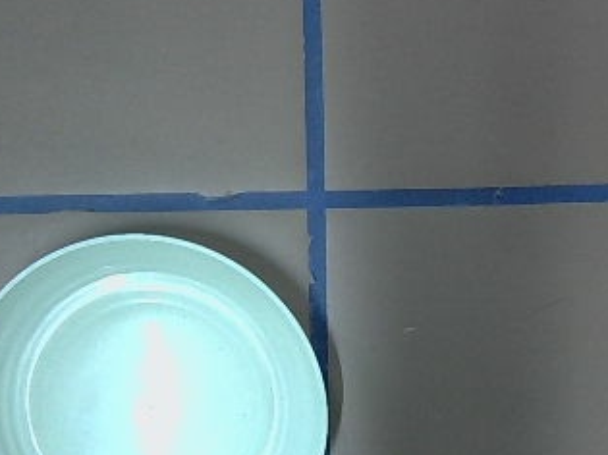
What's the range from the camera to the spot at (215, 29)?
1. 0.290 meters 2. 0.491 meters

2

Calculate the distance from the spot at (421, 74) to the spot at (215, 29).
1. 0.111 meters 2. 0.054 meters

1

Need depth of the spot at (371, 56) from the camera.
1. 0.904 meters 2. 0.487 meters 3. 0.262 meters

2

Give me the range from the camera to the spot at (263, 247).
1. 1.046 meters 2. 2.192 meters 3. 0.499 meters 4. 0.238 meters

3

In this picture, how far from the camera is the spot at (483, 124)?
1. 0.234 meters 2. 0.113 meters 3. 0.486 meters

3

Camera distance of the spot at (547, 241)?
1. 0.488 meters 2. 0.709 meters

1

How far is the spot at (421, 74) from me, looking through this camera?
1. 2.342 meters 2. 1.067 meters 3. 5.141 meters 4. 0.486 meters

4

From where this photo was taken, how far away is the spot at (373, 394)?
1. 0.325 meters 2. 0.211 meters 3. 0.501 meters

3

